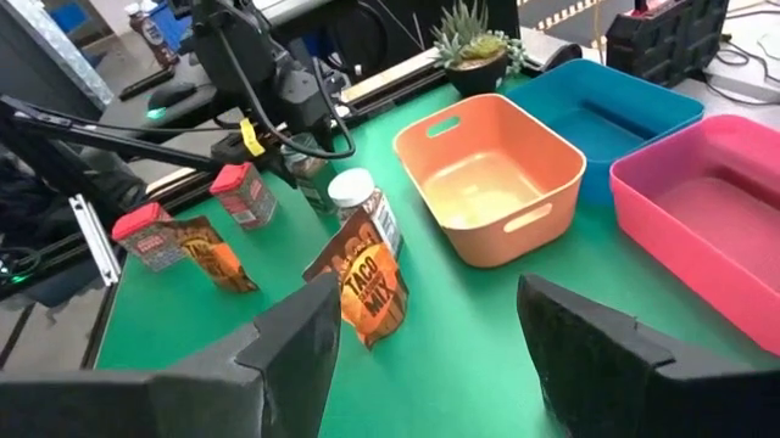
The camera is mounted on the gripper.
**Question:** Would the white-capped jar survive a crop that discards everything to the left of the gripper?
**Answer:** no

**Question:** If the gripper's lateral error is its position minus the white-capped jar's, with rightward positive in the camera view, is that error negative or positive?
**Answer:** positive

